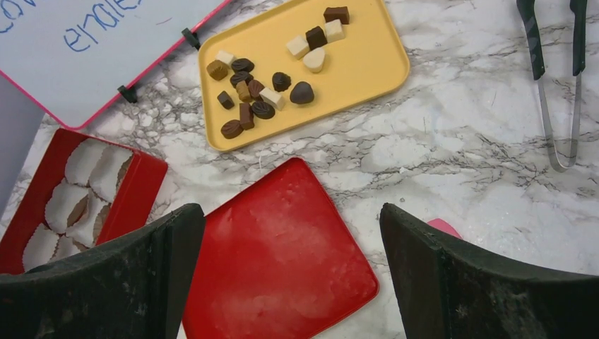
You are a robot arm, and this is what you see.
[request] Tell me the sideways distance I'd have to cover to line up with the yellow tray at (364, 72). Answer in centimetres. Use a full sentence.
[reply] The lateral shift required before the jaws line up with the yellow tray at (364, 72) is 9.4 cm to the right.
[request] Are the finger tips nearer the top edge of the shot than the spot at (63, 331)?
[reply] Yes.
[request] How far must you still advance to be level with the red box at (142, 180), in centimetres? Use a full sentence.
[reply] Only counting the approach direction, the red box at (142, 180) is forward of the fingertip plane by 19.9 cm.
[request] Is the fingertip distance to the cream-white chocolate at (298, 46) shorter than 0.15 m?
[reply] no
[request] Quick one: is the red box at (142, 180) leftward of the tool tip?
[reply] yes
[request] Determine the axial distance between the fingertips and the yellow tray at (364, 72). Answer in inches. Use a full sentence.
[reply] The approach-axis offset between the TCP and the yellow tray at (364, 72) is 11.6 in.
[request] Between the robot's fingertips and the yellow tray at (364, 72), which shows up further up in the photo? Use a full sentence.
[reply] In the photo, the yellow tray at (364, 72) appears further up.
